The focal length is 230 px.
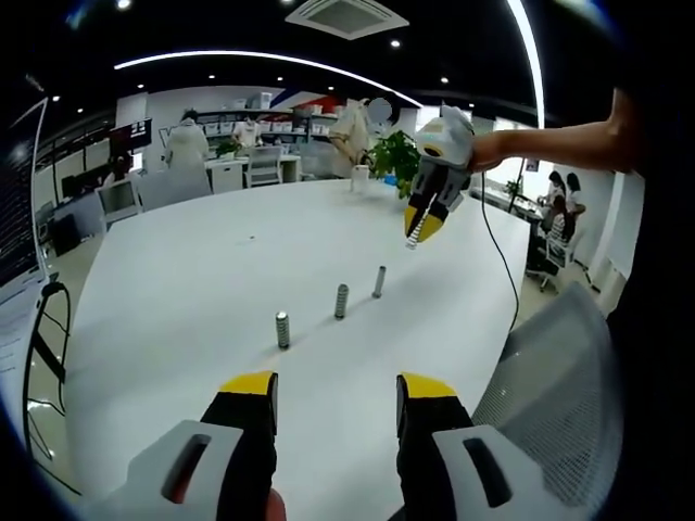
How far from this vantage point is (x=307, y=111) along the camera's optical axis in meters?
3.48

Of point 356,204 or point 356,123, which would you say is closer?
point 356,204

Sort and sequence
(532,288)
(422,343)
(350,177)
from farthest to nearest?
(532,288), (350,177), (422,343)

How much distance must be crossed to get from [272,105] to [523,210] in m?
5.79

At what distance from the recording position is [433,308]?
1.262ft

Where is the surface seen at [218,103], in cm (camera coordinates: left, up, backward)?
(288.5, 392.4, -373.0)

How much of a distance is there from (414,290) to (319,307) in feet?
0.62

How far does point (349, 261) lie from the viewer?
504 mm

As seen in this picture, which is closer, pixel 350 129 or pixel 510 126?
pixel 350 129

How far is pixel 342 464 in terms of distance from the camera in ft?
0.54

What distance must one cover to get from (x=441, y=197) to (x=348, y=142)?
141.9 cm

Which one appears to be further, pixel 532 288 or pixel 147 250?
pixel 532 288

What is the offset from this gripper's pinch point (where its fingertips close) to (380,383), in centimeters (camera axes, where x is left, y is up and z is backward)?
(-4.3, -7.8, -13.6)

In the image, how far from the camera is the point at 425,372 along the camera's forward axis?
0.27 metres

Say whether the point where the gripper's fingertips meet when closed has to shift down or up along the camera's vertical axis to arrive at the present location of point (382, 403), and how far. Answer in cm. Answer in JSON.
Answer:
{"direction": "down", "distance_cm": 9.2}

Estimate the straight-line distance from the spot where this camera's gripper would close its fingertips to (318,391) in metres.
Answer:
0.15

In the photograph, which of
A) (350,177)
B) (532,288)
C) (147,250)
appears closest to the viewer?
(147,250)

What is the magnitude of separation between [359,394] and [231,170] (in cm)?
305.3

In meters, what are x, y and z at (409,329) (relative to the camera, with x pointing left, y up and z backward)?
(-0.105, -0.090, -0.336)

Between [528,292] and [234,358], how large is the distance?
2.84 m

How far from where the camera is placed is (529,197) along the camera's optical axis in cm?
201.6

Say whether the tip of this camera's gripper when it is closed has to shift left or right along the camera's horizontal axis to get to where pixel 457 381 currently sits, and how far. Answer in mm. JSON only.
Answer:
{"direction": "right", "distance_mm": 152}

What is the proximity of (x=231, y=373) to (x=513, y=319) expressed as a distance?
50.6cm

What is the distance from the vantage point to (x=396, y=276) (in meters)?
0.47

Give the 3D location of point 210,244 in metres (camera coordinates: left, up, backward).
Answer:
(0.333, 0.066, -0.510)

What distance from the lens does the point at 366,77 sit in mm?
3785

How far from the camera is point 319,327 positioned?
1.071 feet
